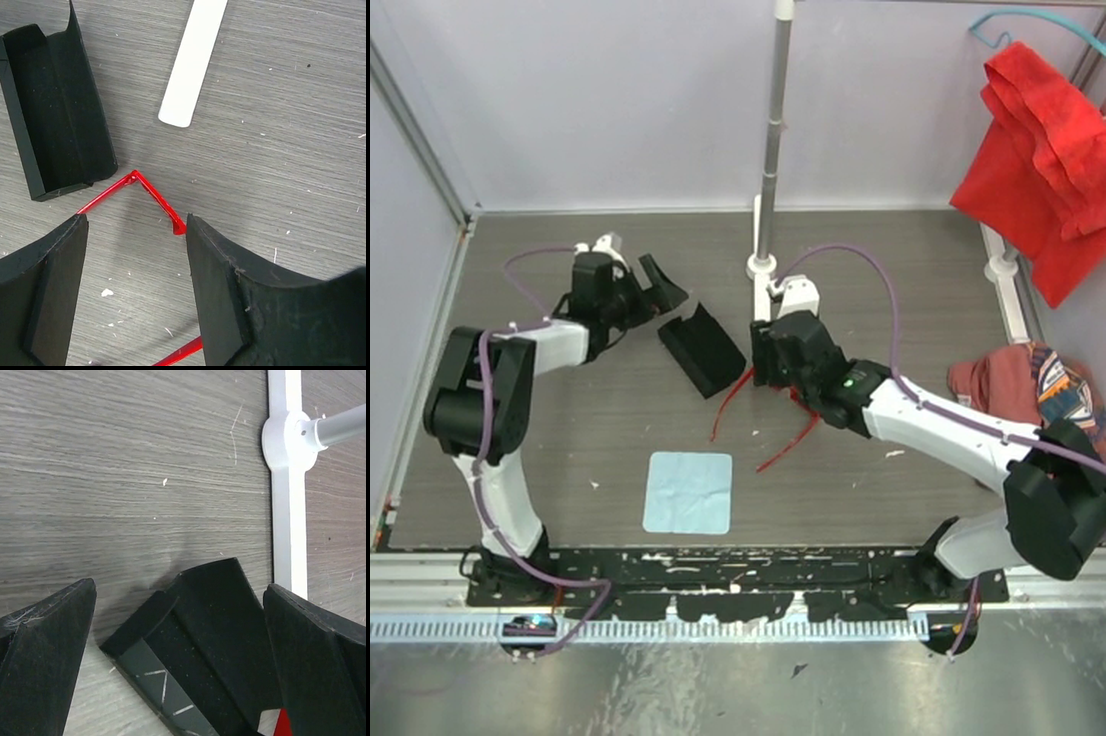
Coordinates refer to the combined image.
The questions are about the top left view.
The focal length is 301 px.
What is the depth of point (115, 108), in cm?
29.3
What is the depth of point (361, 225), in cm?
25.6
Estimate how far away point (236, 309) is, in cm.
7.3
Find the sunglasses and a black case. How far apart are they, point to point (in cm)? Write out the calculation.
Sunglasses: at (156, 200), depth ≈ 27.4 cm
Black case: at (52, 107), depth ≈ 29.4 cm
Difference in the image plane ≈ 13.5 cm
Depth difference = 29.4 − 27.4 = 2.0 cm
Total distance = √(difference in the image plane² + depth difference²) = √(13.5² + 2.0²) = 13.6 cm
